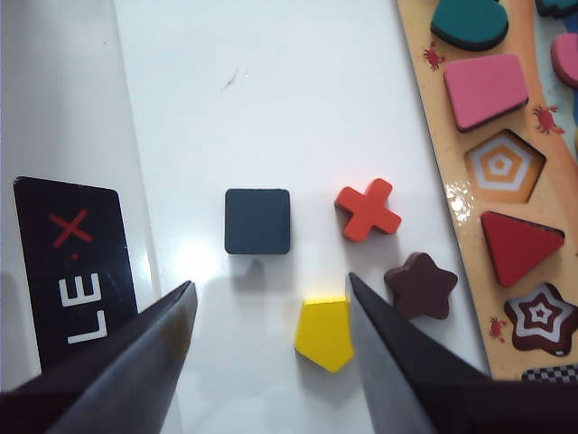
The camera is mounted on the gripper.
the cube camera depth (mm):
210
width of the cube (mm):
33
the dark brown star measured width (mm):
35
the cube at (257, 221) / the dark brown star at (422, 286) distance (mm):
92
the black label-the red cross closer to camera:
red cross
